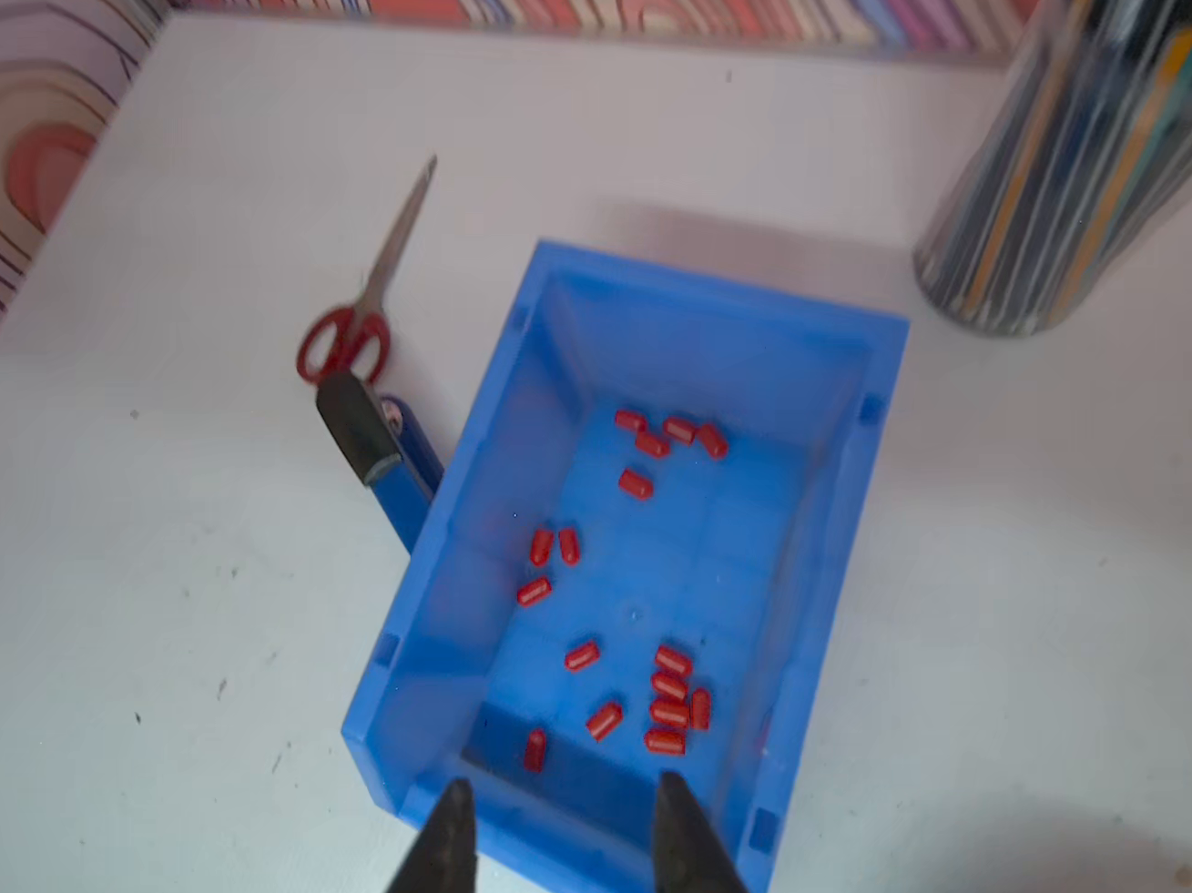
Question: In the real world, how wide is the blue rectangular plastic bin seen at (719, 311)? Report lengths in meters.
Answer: 0.159 m.

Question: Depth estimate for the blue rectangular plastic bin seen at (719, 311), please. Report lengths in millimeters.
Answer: 251 mm.

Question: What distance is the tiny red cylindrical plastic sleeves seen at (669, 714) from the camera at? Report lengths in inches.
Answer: 11.9 in.

